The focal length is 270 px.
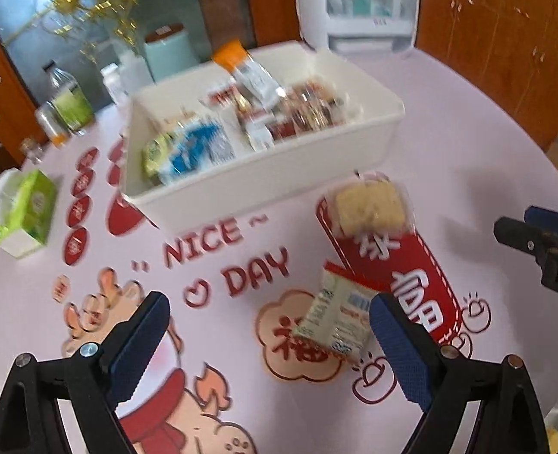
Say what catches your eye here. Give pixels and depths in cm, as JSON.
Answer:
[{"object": "flat cream snack packet", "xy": [335, 321], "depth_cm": 21.7}, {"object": "desk", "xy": [462, 155], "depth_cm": 32.6}]

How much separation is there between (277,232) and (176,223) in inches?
4.31

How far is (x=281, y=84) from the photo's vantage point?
0.42 meters

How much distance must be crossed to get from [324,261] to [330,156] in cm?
10.9

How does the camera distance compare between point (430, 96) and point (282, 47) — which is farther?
point (430, 96)

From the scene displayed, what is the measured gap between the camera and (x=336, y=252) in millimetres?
268

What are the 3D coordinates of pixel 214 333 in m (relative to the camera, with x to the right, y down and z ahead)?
(-0.060, 0.102, 0.233)

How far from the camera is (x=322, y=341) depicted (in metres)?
0.21

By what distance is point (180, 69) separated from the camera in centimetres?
44.6

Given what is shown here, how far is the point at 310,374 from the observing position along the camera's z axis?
208 millimetres

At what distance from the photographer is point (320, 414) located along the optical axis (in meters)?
0.19

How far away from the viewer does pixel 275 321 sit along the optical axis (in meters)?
0.24

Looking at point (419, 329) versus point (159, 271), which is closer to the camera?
point (419, 329)

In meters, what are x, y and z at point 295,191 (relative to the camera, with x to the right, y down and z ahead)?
(0.019, -0.041, 0.302)

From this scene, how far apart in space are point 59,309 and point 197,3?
668mm

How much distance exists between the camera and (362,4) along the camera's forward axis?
0.39 meters

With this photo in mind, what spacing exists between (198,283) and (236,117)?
210 millimetres

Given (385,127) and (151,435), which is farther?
(385,127)
